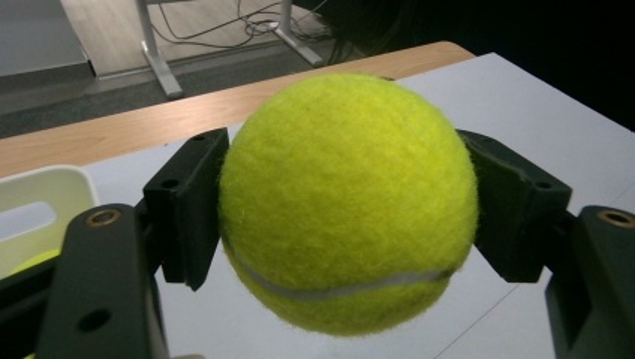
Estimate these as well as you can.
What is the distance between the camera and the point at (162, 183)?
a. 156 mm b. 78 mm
b.
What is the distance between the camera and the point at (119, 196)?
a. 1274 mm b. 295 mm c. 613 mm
b.
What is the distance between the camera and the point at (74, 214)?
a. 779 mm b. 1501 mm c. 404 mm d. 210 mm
d.
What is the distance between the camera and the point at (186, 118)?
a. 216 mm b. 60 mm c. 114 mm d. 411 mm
d.
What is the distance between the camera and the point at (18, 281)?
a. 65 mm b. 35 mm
a.
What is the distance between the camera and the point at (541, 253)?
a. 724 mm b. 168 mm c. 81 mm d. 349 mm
c.
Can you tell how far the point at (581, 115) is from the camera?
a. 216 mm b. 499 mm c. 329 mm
b.
